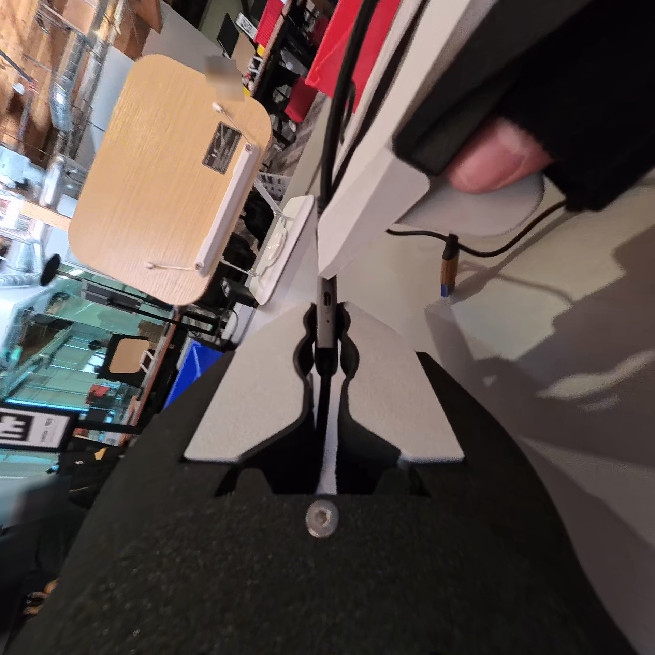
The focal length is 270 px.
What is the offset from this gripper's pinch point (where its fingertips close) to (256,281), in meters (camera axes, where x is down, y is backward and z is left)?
(-0.093, -0.467, 0.156)

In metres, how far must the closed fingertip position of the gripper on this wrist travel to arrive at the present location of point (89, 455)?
1.495

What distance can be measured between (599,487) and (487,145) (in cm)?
13.9

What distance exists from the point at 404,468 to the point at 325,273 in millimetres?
80

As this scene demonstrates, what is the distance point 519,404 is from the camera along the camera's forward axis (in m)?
0.143

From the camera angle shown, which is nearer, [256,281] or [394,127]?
[394,127]

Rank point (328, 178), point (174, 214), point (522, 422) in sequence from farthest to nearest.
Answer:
point (174, 214)
point (522, 422)
point (328, 178)

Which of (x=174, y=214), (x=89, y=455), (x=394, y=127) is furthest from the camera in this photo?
(x=89, y=455)

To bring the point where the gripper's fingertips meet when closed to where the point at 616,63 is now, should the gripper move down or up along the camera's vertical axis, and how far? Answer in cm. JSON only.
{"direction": "up", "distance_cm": 3.5}

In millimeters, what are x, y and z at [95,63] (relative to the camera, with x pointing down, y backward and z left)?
(-3867, -4028, 3407)

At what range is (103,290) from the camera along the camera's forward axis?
1651 millimetres

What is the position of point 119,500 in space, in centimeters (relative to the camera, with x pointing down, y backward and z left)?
(3.5, -5.5, 4.2)

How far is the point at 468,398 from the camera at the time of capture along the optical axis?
77mm

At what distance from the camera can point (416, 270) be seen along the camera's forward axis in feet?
0.773

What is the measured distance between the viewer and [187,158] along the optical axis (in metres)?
0.426

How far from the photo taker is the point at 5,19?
3.137 metres

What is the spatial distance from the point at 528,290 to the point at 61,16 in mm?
6046

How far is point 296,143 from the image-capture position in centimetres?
375.0

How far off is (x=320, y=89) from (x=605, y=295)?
1.354 ft

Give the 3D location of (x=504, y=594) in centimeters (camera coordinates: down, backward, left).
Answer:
(4.0, -4.1, -2.6)

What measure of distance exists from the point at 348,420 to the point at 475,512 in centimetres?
3.2

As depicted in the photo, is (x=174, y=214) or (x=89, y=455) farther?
(x=89, y=455)

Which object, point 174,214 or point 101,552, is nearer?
point 101,552

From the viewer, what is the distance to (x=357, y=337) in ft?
0.333

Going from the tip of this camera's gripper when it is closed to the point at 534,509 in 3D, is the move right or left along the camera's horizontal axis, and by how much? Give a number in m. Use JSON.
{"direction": "right", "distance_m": 0.042}

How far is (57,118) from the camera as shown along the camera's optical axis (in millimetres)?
3898

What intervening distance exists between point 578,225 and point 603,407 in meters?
0.096
